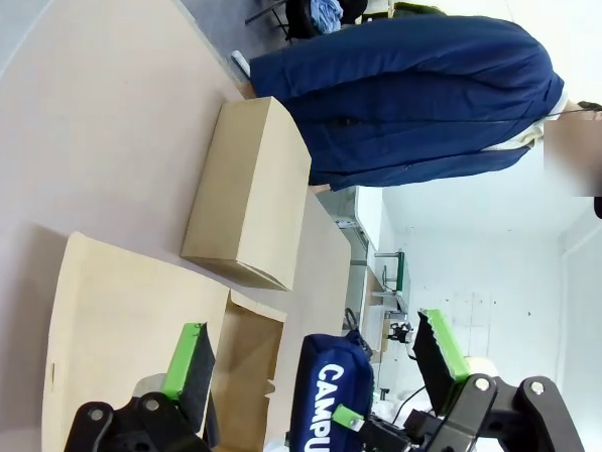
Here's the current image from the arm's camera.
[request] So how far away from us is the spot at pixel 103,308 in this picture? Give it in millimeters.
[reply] 261 millimeters.
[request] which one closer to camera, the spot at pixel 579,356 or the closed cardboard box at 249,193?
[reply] The closed cardboard box at 249,193.
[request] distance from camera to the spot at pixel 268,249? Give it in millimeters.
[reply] 480 millimeters.
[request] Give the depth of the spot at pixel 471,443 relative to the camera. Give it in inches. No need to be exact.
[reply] 3 inches.
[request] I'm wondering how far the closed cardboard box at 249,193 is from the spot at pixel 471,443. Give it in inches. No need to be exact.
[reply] 15 inches.
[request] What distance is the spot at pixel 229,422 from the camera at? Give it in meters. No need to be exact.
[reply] 0.51 meters.
